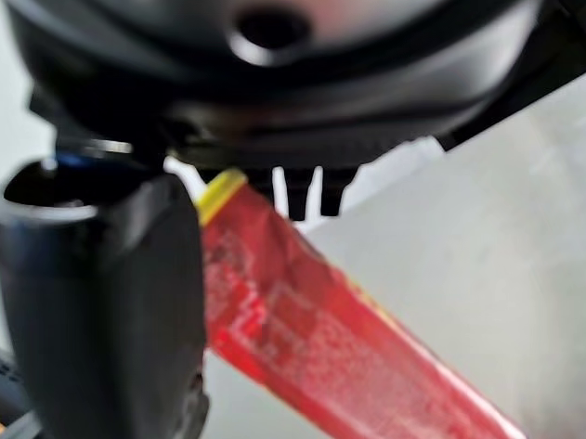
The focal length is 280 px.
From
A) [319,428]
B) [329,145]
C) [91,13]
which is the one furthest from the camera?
[319,428]

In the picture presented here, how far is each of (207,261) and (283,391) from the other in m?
0.049

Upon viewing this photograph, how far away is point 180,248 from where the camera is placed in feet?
0.206

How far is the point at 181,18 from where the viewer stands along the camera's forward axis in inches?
1.70

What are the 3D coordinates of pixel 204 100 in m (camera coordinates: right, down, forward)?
(-0.016, -0.022, 0.052)

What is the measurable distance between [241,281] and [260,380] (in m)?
0.035

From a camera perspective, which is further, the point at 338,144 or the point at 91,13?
the point at 338,144

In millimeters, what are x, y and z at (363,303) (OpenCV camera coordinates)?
(25, 30, 100)

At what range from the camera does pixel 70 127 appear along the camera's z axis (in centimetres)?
5.5

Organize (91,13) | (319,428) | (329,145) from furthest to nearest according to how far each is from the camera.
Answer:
(319,428) → (329,145) → (91,13)

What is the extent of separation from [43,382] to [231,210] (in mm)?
57

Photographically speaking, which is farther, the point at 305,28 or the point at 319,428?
the point at 319,428

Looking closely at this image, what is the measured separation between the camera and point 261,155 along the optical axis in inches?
2.86

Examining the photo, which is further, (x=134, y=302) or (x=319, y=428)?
(x=319, y=428)

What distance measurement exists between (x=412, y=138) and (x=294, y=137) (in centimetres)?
2.9

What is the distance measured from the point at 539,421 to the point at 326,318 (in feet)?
0.466

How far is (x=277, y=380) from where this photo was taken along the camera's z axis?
0.087 m

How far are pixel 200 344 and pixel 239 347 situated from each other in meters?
0.015

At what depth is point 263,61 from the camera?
4.8 centimetres

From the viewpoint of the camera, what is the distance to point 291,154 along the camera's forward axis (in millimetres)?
74

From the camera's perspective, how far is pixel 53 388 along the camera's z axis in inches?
1.90

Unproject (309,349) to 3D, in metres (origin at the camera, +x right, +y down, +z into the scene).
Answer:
(0.005, 0.042, 0.089)

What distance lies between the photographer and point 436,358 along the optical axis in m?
0.105
